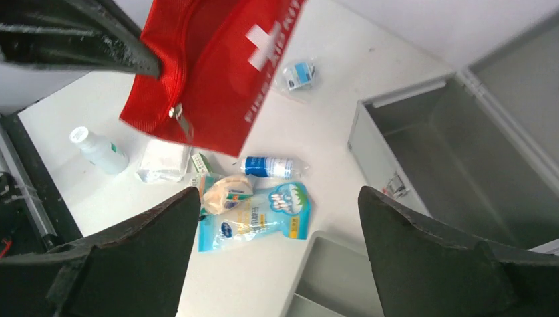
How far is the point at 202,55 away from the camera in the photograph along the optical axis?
0.630 feet

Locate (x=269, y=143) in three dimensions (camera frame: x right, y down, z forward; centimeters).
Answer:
(-1.8, -2.6, 50.8)

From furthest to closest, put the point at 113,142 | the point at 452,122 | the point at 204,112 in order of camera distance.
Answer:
the point at 113,142 → the point at 452,122 → the point at 204,112

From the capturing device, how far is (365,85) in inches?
21.77

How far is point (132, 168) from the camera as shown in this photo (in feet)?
1.660

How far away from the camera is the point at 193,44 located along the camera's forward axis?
18.6 centimetres

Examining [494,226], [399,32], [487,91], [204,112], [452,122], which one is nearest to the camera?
[204,112]

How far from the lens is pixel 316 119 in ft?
1.721

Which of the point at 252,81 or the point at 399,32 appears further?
the point at 399,32

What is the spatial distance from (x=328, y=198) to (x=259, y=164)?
122 mm

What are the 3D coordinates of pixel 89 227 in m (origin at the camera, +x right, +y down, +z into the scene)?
(-0.305, 0.111, 0.459)

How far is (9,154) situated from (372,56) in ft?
2.365

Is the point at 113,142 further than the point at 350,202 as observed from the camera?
Yes

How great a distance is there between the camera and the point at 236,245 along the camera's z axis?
425 mm

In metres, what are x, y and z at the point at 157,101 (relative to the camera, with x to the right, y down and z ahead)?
(-0.079, -0.037, 0.186)

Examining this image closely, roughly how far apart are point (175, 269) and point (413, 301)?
87 mm

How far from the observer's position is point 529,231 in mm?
368

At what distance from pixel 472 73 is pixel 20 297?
19.30 inches

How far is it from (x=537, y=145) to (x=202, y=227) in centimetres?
45.9

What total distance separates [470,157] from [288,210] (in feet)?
0.949

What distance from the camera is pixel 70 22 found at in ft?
0.503

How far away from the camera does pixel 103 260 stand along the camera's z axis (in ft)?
0.222

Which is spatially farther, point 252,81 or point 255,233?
point 255,233
